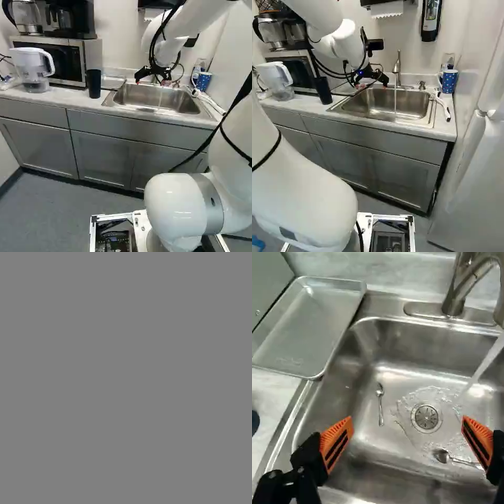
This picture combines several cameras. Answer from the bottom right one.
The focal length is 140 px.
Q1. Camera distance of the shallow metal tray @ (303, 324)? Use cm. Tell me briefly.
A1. Looks like 41.2 centimetres.

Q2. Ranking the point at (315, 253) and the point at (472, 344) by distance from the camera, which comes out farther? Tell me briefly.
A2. The more distant is the point at (315, 253).

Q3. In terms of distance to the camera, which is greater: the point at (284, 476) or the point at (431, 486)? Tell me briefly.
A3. The point at (431, 486) sits farther back.

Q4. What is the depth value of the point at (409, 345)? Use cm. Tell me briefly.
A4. About 40.6 centimetres.

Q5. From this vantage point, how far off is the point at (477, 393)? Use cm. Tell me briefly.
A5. Maybe 40.3 centimetres.

